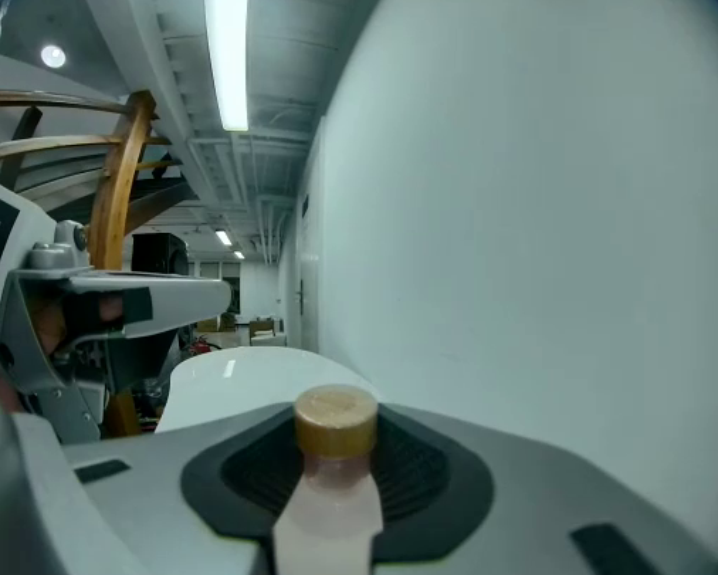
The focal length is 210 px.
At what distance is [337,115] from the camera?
85.3 centimetres

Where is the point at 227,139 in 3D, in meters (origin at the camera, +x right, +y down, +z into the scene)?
(-0.917, -1.078, 1.208)

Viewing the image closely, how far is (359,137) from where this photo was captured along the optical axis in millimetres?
629

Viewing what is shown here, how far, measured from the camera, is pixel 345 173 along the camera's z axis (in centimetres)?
75.6

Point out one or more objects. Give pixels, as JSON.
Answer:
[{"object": "bottle", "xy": [329, 534]}]

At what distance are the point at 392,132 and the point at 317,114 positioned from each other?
1194mm

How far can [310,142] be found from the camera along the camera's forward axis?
1399mm

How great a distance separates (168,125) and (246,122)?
57.2cm

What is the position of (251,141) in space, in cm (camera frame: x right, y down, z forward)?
(-73.6, -104.9, 124.8)

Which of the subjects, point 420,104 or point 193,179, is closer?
point 420,104

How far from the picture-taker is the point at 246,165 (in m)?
1.567

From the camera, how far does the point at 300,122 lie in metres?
1.366

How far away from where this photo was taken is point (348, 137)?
72.1 centimetres

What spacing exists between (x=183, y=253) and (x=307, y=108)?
1.799 meters

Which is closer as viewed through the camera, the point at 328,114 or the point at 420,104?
the point at 420,104

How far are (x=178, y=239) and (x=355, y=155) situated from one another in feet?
6.752

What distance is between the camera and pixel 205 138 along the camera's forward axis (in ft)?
3.736
